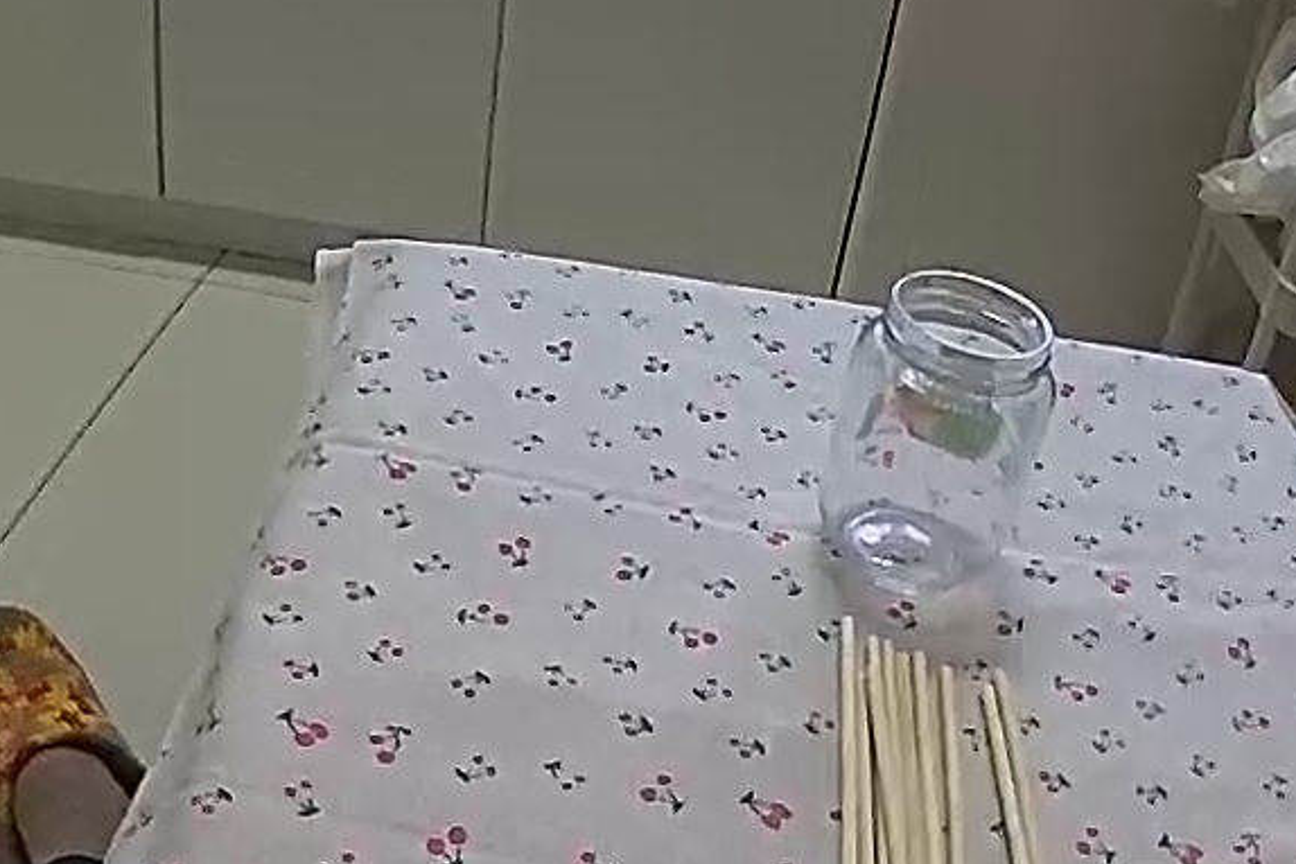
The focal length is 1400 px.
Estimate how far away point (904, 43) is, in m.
1.234
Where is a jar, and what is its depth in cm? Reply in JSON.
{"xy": [949, 386], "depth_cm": 50.1}
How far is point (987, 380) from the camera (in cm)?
49.9
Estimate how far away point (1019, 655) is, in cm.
53.8
